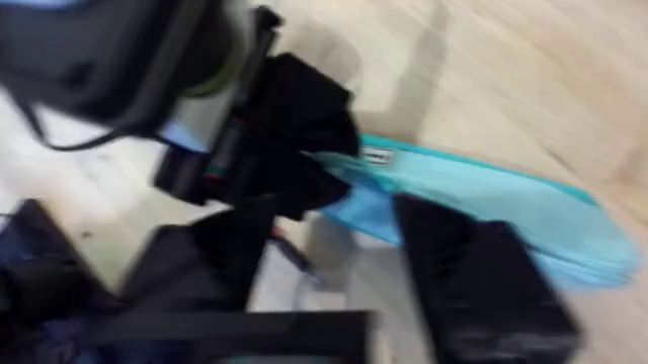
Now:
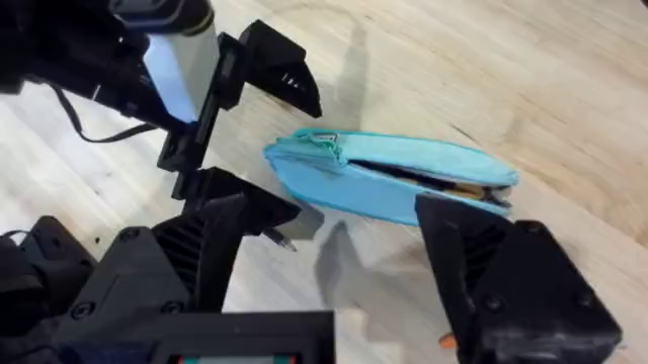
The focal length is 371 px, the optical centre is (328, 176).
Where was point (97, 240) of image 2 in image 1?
[87, 234]
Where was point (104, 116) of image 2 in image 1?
hidden
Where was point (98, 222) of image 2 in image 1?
[88, 214]
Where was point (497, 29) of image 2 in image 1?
[630, 23]
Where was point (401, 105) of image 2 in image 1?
[481, 114]
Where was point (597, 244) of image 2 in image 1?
out of view
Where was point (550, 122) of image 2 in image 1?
out of view
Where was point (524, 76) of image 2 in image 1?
out of view
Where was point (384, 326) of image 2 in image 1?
out of view
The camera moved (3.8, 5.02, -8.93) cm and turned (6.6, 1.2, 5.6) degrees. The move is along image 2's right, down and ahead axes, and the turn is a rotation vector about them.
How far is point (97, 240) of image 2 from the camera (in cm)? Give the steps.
In image 1: (87, 234)
Lens distortion: small
Without the rotation = (87, 234) rotated by (-6.6, -1.2, -5.6) degrees = (78, 305)
Parallax in y = 305 - 240 = 65 px
Pixels from centre = 305 - 176 = 129 px
Depth = (focal length * move down - pixels from centre * move ahead) / parallax = (371 * 5.02 - 129 * (-8.93)) / 65 = (1862.42 - (-1151.97)) / 65 = 3014.39 / 65 = 46.4 cm
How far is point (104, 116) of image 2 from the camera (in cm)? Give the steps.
In image 1: hidden, so can't triangulate
Depth by eye ≈ 49.1 cm
